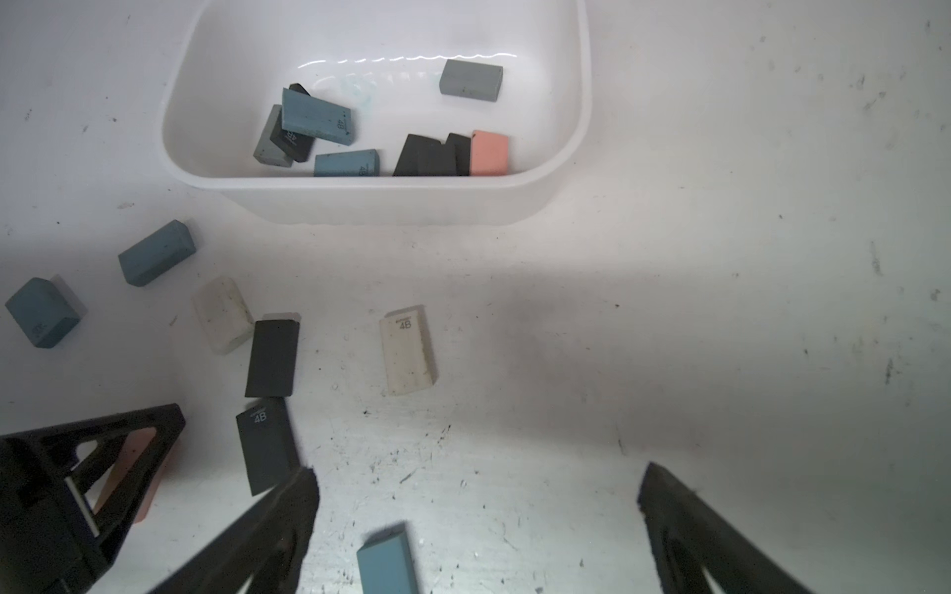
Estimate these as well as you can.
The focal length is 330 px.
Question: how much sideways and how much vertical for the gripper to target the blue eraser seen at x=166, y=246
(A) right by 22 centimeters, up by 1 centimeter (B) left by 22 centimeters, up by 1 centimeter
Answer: B

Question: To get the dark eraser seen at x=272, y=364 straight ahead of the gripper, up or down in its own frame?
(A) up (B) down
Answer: B

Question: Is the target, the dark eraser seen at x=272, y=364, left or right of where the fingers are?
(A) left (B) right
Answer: A

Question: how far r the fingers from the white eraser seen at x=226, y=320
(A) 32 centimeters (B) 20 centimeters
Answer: B

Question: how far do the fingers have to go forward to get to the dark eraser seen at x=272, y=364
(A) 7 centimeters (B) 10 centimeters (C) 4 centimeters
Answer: B

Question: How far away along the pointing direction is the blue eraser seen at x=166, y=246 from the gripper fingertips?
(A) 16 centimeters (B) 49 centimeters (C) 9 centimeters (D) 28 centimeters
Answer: A

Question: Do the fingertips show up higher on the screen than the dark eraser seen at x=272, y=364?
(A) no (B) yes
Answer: A

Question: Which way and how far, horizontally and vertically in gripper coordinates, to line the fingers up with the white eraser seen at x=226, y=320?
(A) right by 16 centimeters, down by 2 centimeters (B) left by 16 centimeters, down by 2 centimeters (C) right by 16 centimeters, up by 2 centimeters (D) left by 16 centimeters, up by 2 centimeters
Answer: B

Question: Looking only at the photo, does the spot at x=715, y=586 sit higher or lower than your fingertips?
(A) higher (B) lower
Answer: B

